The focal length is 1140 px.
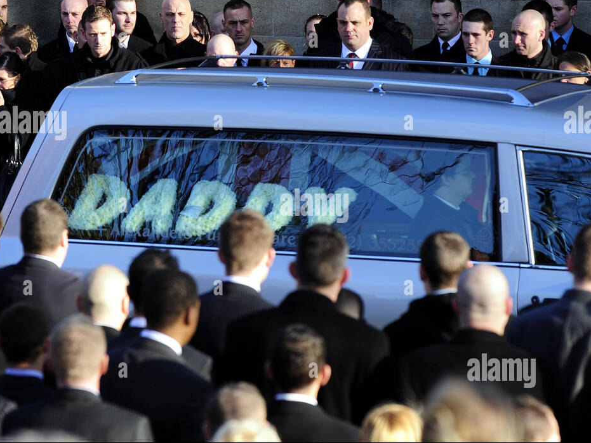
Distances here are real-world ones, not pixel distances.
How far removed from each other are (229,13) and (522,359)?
24.4ft

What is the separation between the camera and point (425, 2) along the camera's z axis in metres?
13.6

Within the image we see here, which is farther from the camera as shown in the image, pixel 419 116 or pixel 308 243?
pixel 419 116

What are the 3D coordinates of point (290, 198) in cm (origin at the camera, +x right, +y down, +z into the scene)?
(-3, -12, 577)

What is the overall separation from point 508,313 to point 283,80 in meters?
2.31

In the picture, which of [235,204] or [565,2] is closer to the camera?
[235,204]

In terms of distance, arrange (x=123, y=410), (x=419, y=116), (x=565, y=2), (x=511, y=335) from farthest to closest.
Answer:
(x=565, y=2)
(x=419, y=116)
(x=511, y=335)
(x=123, y=410)

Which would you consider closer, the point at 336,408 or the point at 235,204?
the point at 336,408

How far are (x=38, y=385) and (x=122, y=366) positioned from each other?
0.32m

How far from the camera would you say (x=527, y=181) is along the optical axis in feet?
18.0

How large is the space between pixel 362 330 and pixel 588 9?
374 inches

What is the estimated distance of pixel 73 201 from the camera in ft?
19.7

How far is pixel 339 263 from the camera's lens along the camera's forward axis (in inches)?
185

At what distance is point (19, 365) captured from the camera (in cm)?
422

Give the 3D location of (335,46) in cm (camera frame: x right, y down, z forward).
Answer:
(35, -152, 983)

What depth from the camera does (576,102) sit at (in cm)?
587

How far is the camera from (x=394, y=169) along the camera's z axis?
5660 millimetres

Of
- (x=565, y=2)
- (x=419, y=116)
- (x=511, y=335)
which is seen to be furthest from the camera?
(x=565, y=2)

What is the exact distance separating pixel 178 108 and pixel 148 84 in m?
0.36

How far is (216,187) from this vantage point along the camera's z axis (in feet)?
19.3

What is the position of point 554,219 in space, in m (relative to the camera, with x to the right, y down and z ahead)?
(1.25, -0.01, 5.48)

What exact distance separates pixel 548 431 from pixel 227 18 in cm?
814

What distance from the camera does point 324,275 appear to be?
4645 mm
